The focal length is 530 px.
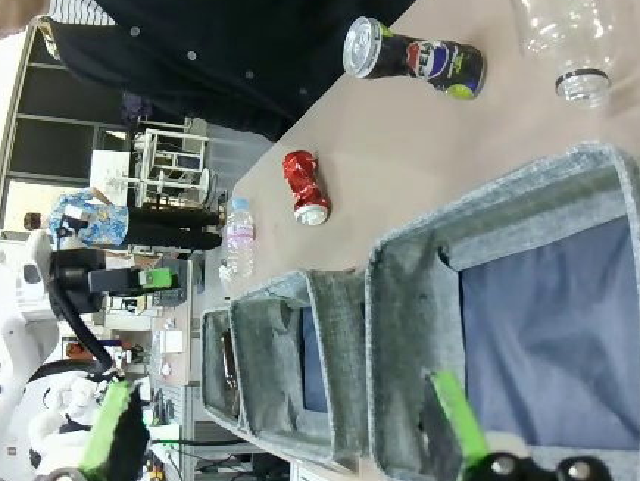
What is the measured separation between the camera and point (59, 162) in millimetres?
5209

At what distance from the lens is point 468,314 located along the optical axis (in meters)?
0.477

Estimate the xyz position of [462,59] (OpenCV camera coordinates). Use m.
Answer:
(0.137, -0.170, 0.471)

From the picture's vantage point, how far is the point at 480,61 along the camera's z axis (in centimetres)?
47.9

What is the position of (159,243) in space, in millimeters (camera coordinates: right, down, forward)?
(-1551, 30, 4966)

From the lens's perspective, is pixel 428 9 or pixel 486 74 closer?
pixel 486 74

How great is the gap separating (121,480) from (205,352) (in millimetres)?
1027

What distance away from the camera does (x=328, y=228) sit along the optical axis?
0.783 m

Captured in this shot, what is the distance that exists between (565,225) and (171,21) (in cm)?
62.4

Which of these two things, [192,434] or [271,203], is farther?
[192,434]

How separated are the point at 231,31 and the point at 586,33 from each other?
544mm

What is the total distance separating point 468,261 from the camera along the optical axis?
477 mm

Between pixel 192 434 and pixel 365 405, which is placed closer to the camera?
pixel 365 405

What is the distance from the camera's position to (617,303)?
32.9 centimetres

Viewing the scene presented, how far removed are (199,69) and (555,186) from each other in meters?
0.638

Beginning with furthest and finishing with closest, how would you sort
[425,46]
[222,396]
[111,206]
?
1. [111,206]
2. [222,396]
3. [425,46]

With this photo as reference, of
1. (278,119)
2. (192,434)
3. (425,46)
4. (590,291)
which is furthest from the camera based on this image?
(192,434)

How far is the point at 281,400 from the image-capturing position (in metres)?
0.800

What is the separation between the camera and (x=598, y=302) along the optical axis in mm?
345

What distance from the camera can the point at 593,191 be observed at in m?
0.346

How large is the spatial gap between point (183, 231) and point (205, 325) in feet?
13.389

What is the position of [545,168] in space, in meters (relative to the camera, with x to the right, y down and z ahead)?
(0.142, -0.045, 0.310)

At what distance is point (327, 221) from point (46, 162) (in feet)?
17.522
